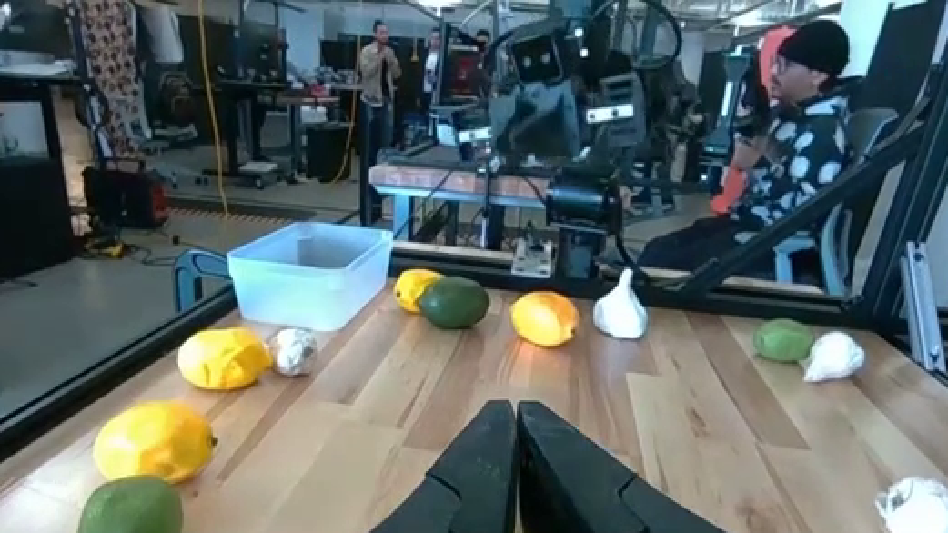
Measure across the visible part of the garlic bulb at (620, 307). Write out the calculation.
Real span ≈ 6.2 cm
Edge pixels: (620, 279), (620, 337)
Span in the image = 337 - 279 = 58 px
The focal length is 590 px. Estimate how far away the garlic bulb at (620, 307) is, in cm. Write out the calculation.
Distance from the camera = focal length * real span / span in the image = 590 * 6.2 / 58 = 63.1 cm
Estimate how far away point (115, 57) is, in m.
4.114
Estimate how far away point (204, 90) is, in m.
4.944
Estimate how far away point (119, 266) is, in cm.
337.8
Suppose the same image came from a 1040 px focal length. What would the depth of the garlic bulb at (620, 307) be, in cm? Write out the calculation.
Distance from the camera = focal length * real span / span in the image = 1040 * 6.2 / 58 = 111.2 cm
